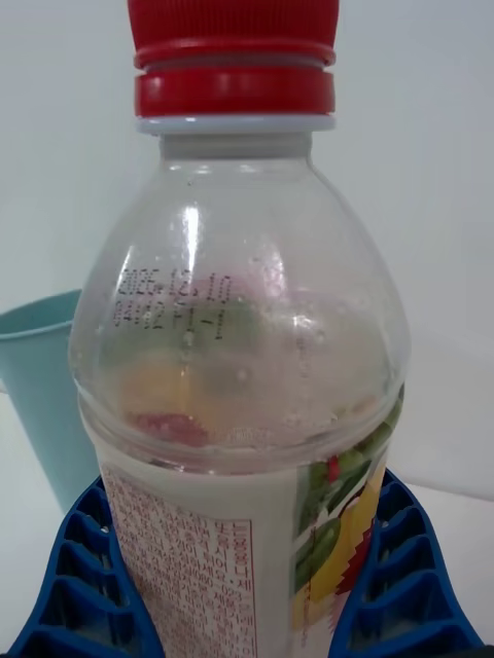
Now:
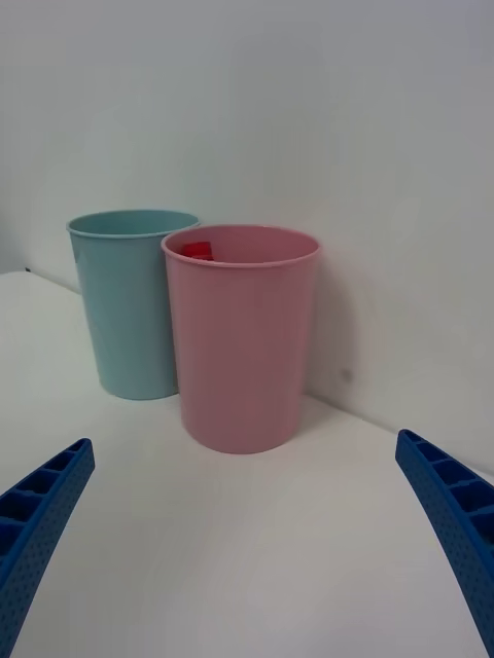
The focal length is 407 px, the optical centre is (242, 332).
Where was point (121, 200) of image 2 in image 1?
[46, 280]
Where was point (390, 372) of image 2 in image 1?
[406, 408]
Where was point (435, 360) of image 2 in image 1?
[458, 382]
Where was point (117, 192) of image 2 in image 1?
[40, 272]
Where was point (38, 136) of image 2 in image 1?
out of view
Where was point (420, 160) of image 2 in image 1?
[378, 149]
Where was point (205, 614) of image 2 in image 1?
out of view
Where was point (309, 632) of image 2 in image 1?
out of view
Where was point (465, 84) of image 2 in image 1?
[409, 48]
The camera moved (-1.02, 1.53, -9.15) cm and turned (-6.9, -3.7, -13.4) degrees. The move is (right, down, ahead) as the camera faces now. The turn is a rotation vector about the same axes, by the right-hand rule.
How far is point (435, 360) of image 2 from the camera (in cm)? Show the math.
In image 1: (458, 382)
Lens distortion: small
With the camera's turn undone = (458, 382) rotated by (6.9, 3.7, 13.4) degrees = (477, 387)
Disparity in x = 477 - 435 = 42 px
Pixels from centre = 477 - 242 = 235 px
Depth = (focal length · move right - pixels from centre · move ahead) / disparity = (407 · (-1.02) - 235 · (-9.15)) / 42 = (-415.14 - (-2150.25)) / 42 = 1735.11 / 42 = 41.3 cm
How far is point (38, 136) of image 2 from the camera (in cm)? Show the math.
In image 1: out of view, so can't triangulate
Depth ≈ 74.6 cm
